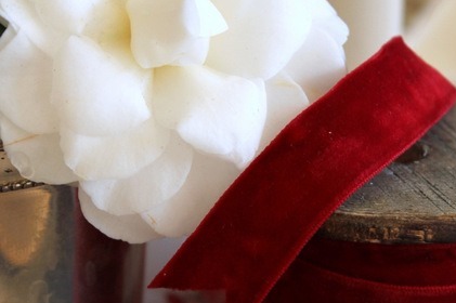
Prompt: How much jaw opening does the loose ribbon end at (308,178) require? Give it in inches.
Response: That'd be about 1.0 inches.

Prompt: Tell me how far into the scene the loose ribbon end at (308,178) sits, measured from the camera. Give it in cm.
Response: 37.2 centimetres from the camera.

